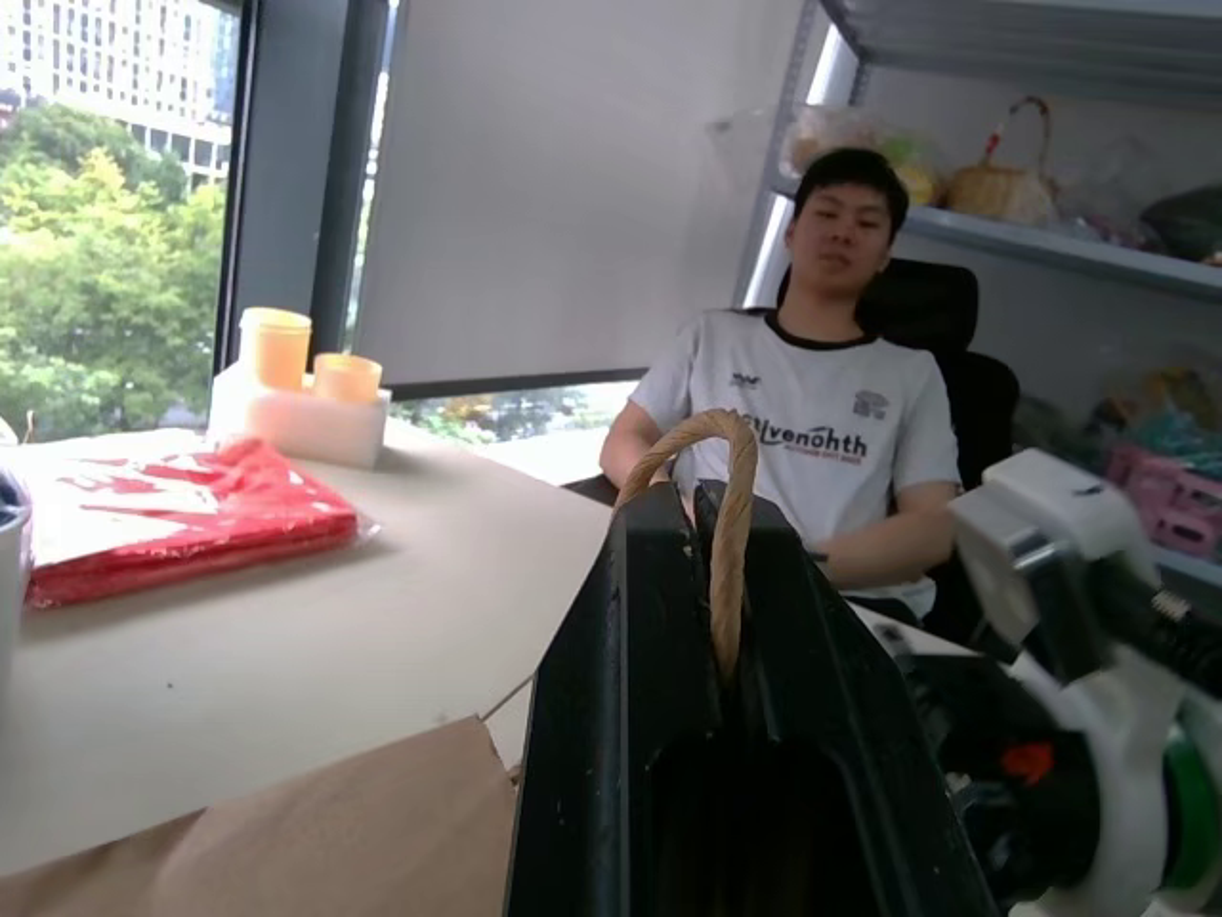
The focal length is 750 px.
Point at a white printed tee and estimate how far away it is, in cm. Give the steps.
Pixel: (850, 419)
Edges: (701, 317), (912, 484)
Size in pixels = sqrt((912 - 701)^2 + (484 - 317)^2) = 269 px
True size: about 40.5 cm
Distance = focal length * true size / size in pixels = 750 * 40.5 / 269 = 112.9 cm
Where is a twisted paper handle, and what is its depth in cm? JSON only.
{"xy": [728, 425], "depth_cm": 7.9}
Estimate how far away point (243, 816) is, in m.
0.271
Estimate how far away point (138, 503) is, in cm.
47.6
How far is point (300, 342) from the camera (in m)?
0.681
